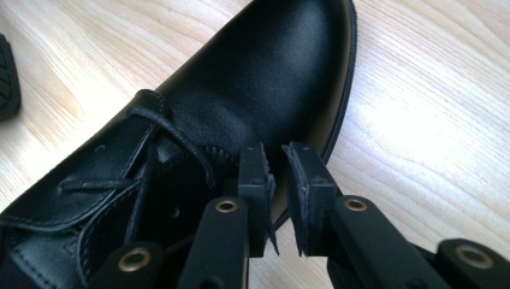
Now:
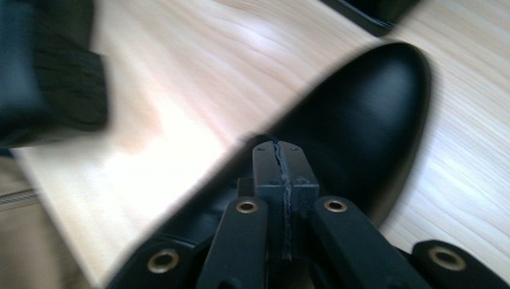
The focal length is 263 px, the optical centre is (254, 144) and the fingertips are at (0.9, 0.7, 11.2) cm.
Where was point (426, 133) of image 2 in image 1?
[353, 74]
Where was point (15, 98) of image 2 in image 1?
out of view
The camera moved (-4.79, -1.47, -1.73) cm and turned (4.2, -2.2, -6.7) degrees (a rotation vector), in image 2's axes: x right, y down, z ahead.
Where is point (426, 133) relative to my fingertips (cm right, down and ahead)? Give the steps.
Match in image 1: (353, 74)
Lens distortion: small
Corrected for the turn = (353, 74) rotated by (-4.2, 2.2, 6.7) degrees = (370, 106)
Disparity in x = 370 - 426 = -56 px
Pixels from centre = 370 - 254 = 116 px
Depth = (focal length · move right - pixels from centre · move ahead) / disparity = (263 · (-4.79) - 116 · (-1.73)) / (-56) = (-1259.77 - (-200.68)) / (-56) = -1059.09 / (-56) = 18.9 cm
Right of the camera = (x - centre x) · depth / focal length = (426 - 254) · 18.9 / 263 = 12.4 cm
Down from the camera = (y - centre y) · depth / focal length = (133 - 144) · 18.9 / 263 = -0.8 cm
Offset = (right, down, depth) - fingertips = (12.4, -0.8, 18.9) - (0.9, 0.7, 11.2) = (11.5, -1.5, 7.7) cm
Is that point where the fingertips would close? no
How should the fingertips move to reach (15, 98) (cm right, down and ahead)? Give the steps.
Match in image 1: out of view, so can't triangulate
Depth ≈ 18.2 cm
Right of the camera ≈ -16.8 cm
Down from the camera ≈ -3.2 cm
Offset = (right, down, depth) - fingertips = (-16.8, -3.2, 18.2) - (0.9, 0.7, 11.2) = (-17.7, -3.9, 7.0) cm
Is that point where the fingertips would close? no
